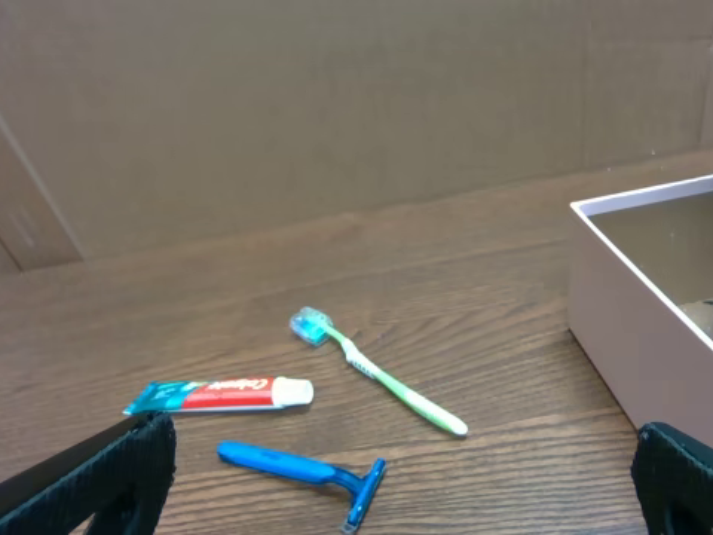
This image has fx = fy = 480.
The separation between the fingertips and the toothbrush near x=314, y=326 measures 31.8 centimeters.
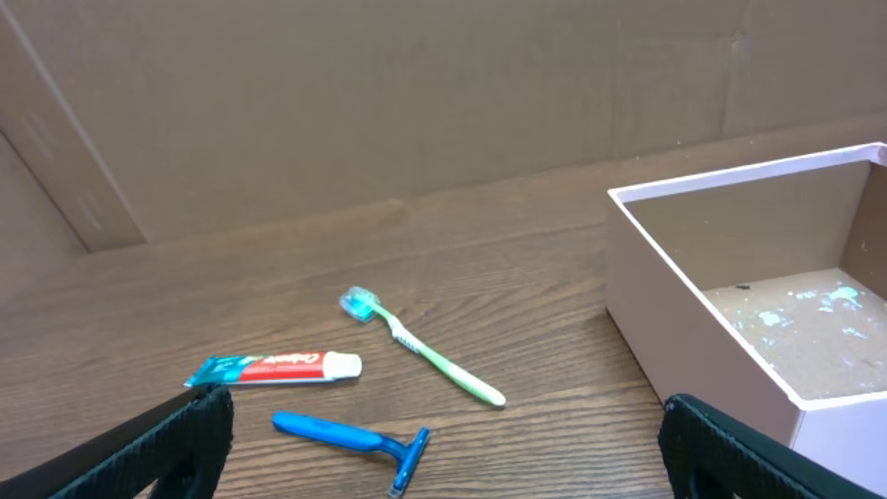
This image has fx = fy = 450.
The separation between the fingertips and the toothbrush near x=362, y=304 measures 31.8 centimeters.
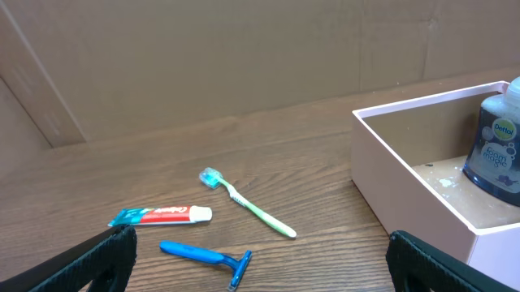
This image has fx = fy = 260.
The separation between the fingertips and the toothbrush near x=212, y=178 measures 31.8 centimeters.
